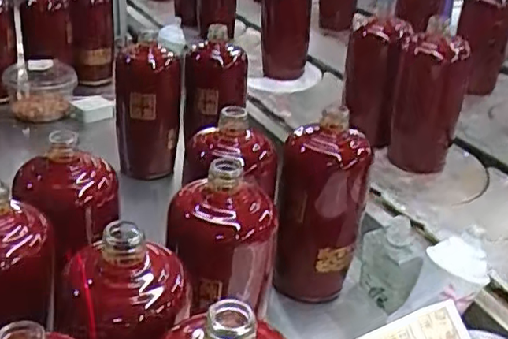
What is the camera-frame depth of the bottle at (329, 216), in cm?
58.6
